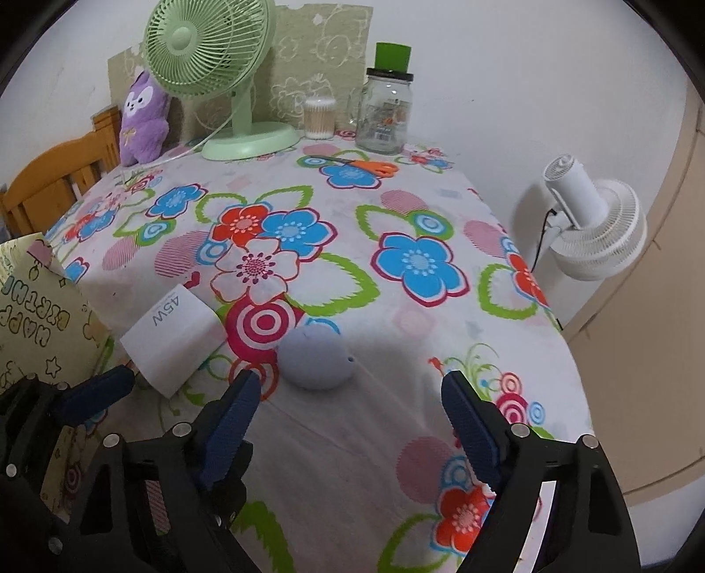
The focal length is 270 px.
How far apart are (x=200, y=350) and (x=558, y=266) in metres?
0.683

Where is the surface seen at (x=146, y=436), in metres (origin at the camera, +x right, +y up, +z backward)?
(-0.117, -0.077, -0.108)

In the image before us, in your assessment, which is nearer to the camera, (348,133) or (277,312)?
(277,312)

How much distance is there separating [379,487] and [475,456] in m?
0.062

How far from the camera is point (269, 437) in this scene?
4.79 inches

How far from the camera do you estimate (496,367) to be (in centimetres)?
15.7

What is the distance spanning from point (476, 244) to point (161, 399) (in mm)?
288

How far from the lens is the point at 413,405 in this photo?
5.48 inches

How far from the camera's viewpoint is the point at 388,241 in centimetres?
23.0

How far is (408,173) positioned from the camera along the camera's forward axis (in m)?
0.339

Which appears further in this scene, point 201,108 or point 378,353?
point 201,108

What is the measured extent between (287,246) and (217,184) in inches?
6.67

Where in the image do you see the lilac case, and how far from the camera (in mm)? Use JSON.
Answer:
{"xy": [315, 359], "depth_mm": 144}

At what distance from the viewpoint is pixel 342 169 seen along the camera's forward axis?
1.064ft

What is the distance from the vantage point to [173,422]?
0.117 metres

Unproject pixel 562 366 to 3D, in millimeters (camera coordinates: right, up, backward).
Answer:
(163, -50, -158)

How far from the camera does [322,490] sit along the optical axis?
107 mm

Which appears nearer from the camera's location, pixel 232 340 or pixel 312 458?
pixel 312 458
